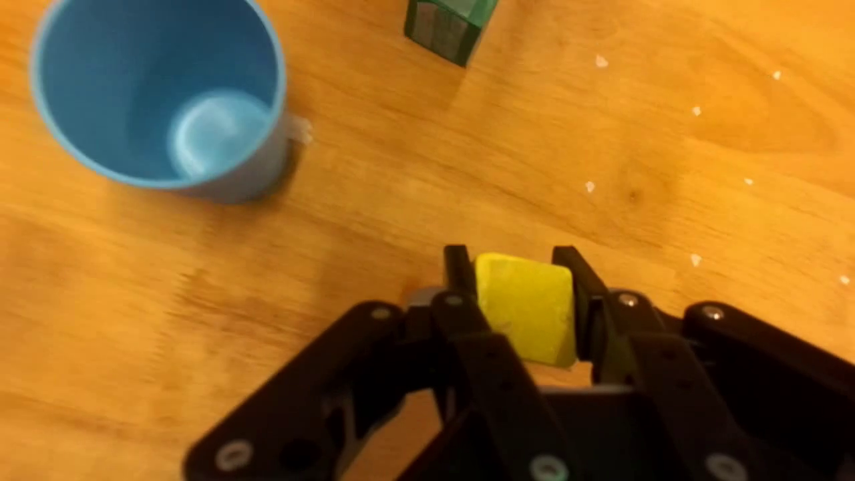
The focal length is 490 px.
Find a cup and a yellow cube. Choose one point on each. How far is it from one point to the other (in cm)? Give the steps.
Cup: pixel (94, 74), depth ≈ 18.4 cm
Yellow cube: pixel (528, 310), depth ≈ 14.5 cm
Difference in the image plane ≈ 17.6 cm
Depth difference = 18.4 - 14.5 = 3.9 cm
Total distance = √(difference in the image plane² + depth difference²) = √(17.6² + 3.9²) = 18.0 cm
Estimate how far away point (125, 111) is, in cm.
20.6
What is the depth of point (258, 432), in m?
0.082
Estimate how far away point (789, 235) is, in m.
0.287
